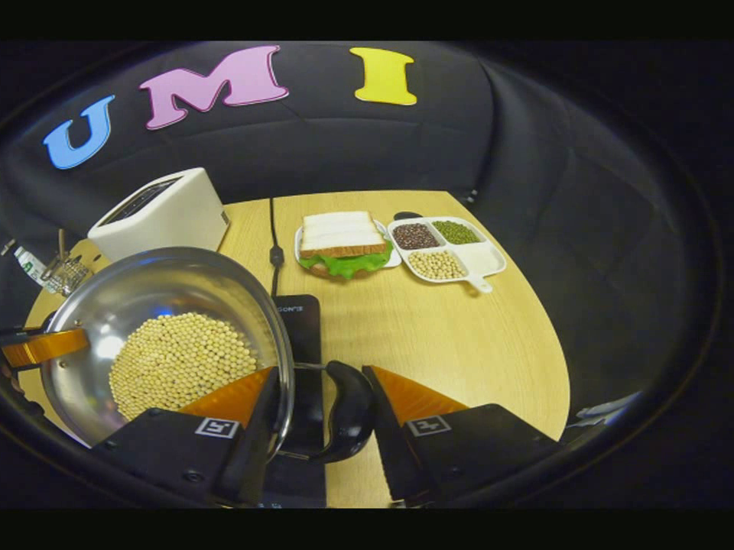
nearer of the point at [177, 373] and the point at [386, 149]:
the point at [177, 373]
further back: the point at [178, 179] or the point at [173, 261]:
the point at [178, 179]
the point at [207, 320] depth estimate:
17.2 cm
